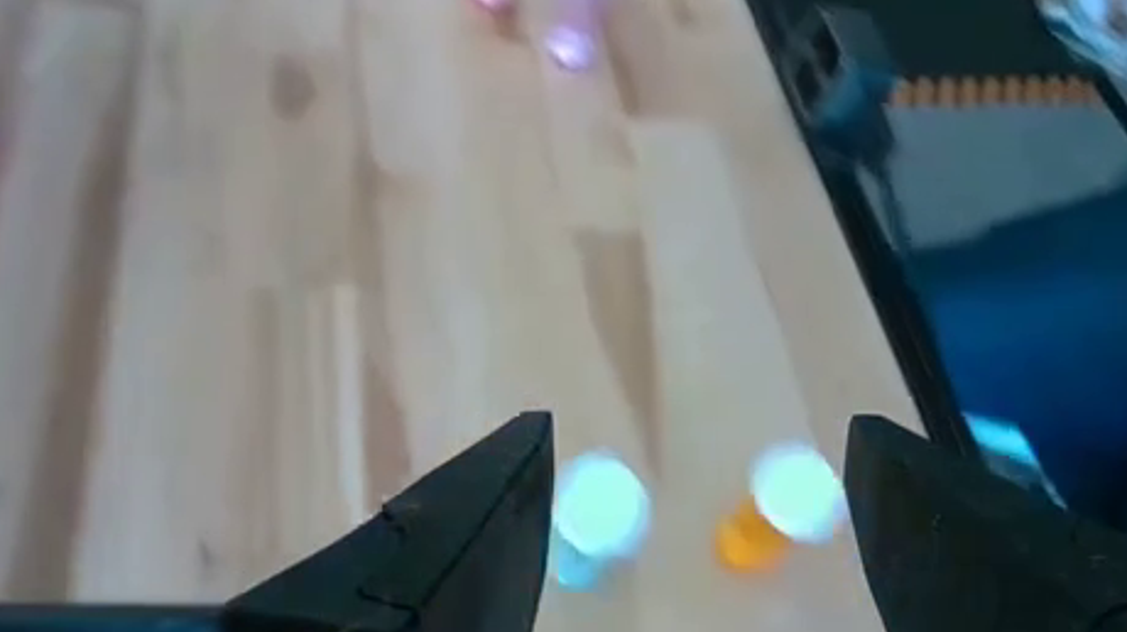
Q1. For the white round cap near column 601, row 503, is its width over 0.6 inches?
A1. Yes

